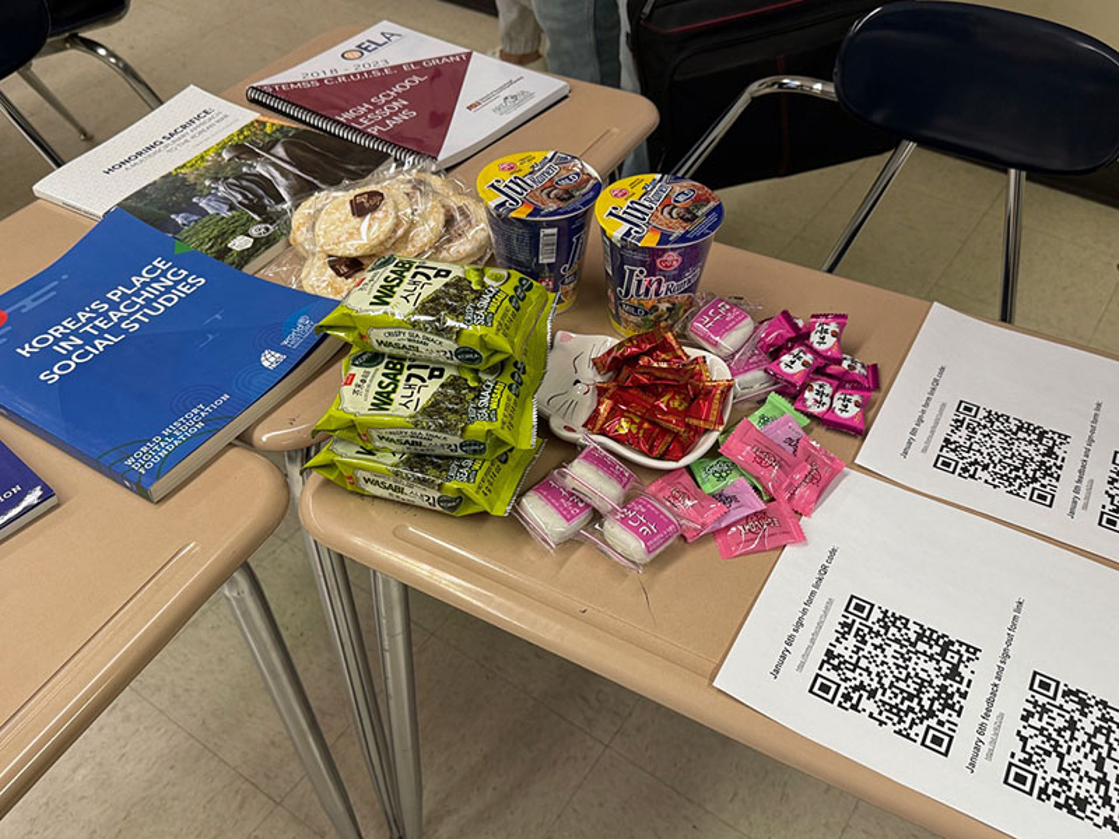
**how far is the wasabi seaweed snack packet seen at (427, 478) from the white cat-shaped bowl seen at (582, 397) in real life
A) 5.2 in
B) 9.0 in**
A) 5.2 in

**how far is the point at (479, 464) from the honoring sacrifice booklet seen at (209, 176) in real life
A) 9.9 in
B) 3.6 in
C) 16.4 in
D) 6.0 in**
C) 16.4 in

**how far is the point at (369, 52) from the spiral-bound notebook seen at (409, 94) in real life
A) 1.5 in
B) 6.2 in
C) 3.9 in
D) 2.4 in**
C) 3.9 in

**how far is the point at (911, 18) from the point at (1037, 369) in real life
A) 15.0 in
B) 23.1 in**
A) 15.0 in

**Depth estimate for the point at (369, 52), please.
A) 70.2 in
B) 110.1 in
C) 44.8 in**
C) 44.8 in

